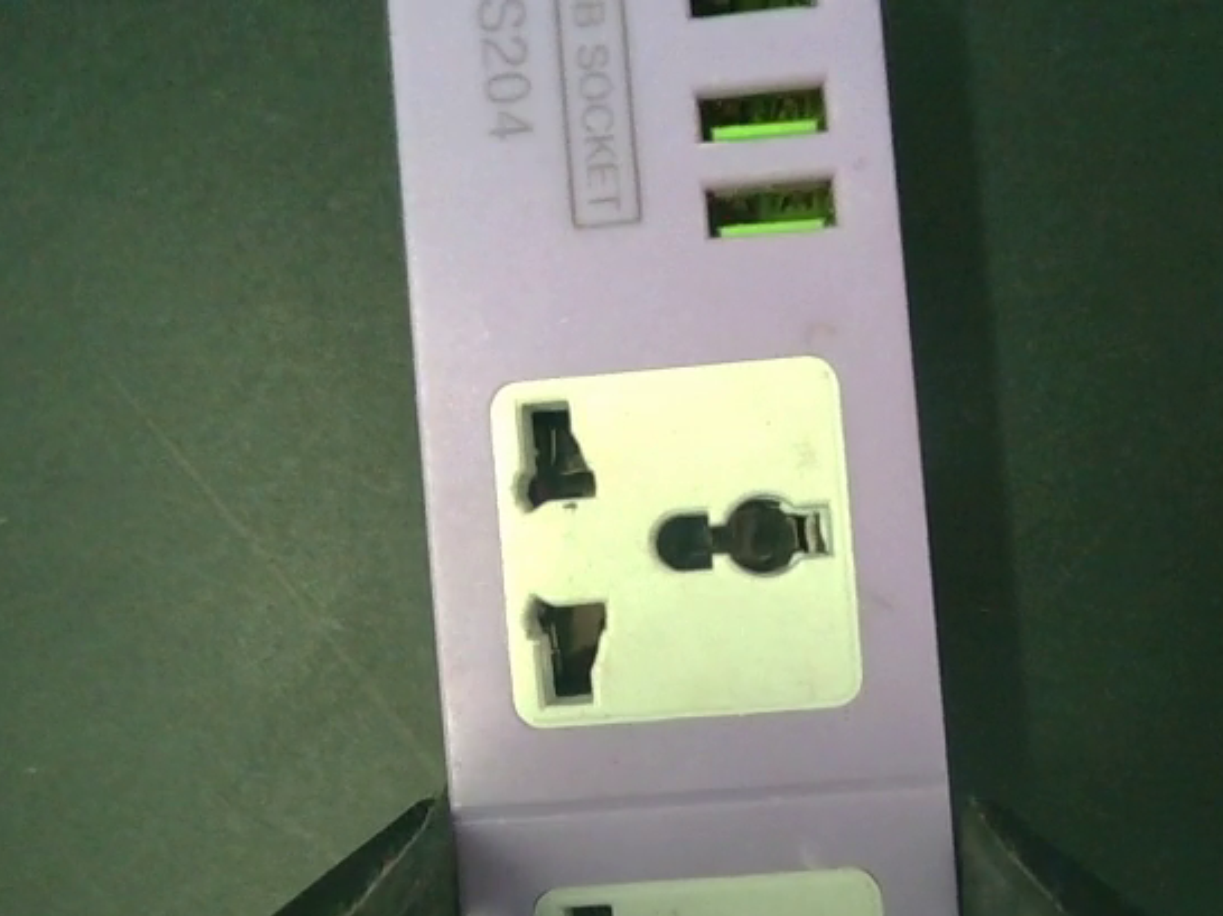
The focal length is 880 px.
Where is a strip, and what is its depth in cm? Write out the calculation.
Pixel: (650, 225)
Edges: (431, 556), (926, 518)
Size in pixels = sqrt((926 - 431)^2 + (556 - 518)^2) = 496 px
Actual size: about 4.8 cm
Depth = focal length * actual size / size in pixels = 880 * 4.8 / 496 = 8.5 cm
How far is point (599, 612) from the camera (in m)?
0.086
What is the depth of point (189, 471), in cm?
11.7
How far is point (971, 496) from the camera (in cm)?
11.2
